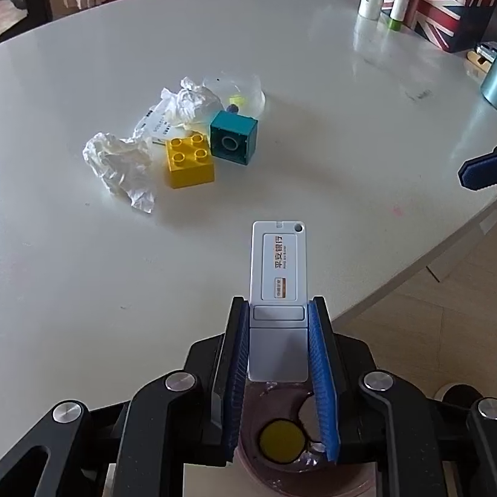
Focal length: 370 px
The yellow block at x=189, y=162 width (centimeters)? 3.3cm.
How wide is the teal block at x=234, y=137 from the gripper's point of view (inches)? 1.4in.
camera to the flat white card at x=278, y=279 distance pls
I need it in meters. 0.127m.
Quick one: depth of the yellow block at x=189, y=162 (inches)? 10.0in.
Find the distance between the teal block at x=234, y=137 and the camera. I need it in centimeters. 26.3cm.
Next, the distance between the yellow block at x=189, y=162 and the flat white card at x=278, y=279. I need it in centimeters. 15.3cm.
